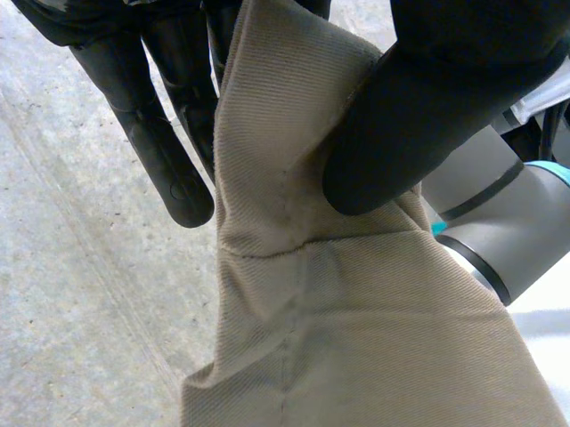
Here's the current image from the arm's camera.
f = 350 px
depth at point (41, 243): 24.9 inches
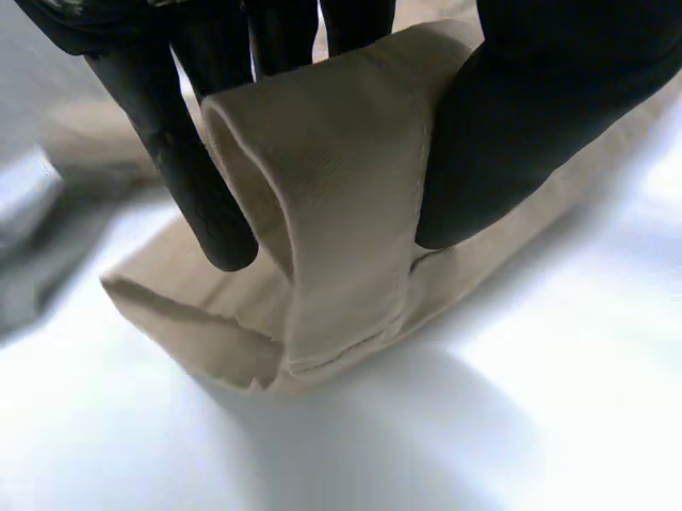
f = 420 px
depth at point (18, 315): 9.9 inches
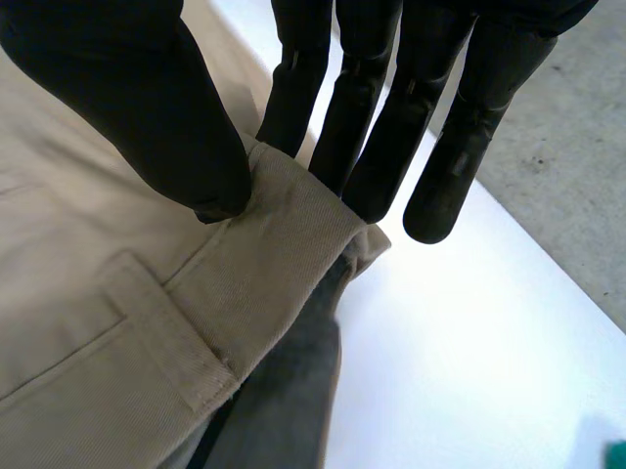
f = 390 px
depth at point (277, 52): 18.4 inches
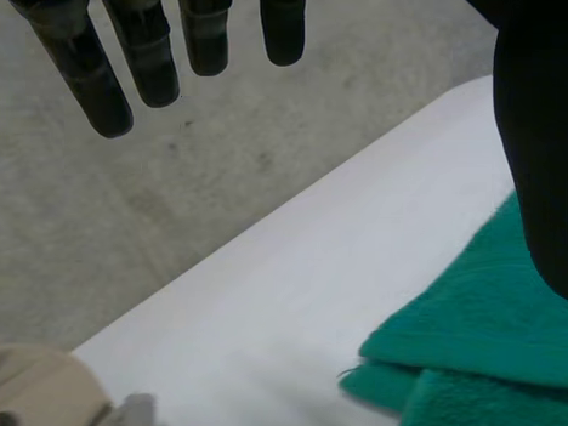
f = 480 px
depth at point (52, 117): 22.7 inches
